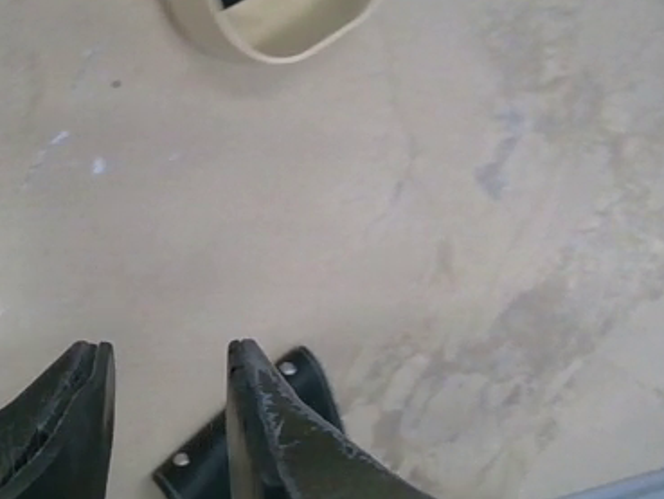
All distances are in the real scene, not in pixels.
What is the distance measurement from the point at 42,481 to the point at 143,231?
27.0cm

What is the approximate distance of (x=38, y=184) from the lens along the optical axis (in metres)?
0.303

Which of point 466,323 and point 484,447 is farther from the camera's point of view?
point 484,447

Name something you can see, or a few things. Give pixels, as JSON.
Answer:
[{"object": "oval tin", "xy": [278, 38]}]

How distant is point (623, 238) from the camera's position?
62.8 cm

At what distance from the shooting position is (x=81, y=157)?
314 mm

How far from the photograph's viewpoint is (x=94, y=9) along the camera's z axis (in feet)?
0.991

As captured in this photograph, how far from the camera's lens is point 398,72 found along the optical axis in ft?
1.400

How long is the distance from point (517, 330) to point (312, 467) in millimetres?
493

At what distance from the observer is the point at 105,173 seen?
323mm

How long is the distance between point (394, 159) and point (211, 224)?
0.124 m

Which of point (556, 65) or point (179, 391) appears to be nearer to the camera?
point (179, 391)

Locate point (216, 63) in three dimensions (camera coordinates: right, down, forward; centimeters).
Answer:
(-5.3, -8.5, 34.8)

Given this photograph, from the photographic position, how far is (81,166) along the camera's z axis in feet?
1.033

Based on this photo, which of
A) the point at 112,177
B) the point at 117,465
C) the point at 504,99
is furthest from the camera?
the point at 504,99

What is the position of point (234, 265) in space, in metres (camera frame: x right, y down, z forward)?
(-0.049, 0.008, 0.383)

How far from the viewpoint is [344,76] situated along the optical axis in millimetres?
402

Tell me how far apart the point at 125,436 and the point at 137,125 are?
14.8 centimetres
